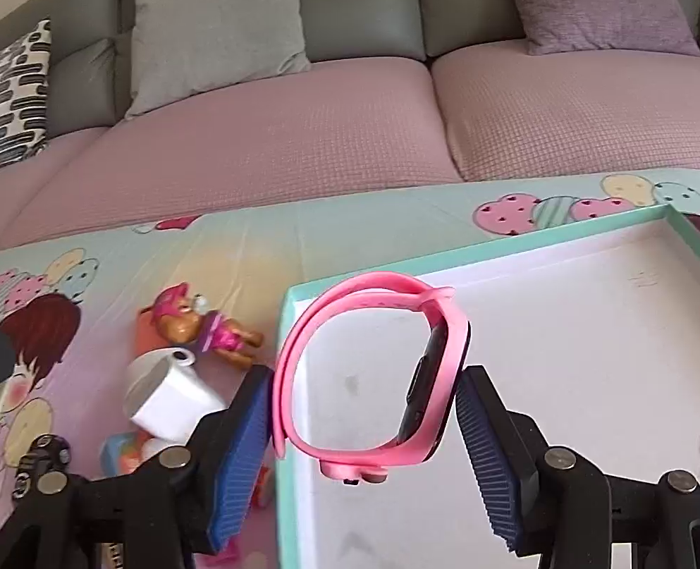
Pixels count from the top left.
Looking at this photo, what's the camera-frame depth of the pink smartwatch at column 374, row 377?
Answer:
around 0.252 m
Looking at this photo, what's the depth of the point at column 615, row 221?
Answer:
around 0.265 m
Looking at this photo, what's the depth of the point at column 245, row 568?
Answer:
around 0.184 m
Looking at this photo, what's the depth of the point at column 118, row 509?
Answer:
around 0.067 m
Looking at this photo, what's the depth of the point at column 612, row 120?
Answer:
around 0.423 m
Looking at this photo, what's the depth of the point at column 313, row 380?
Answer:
around 0.259 m
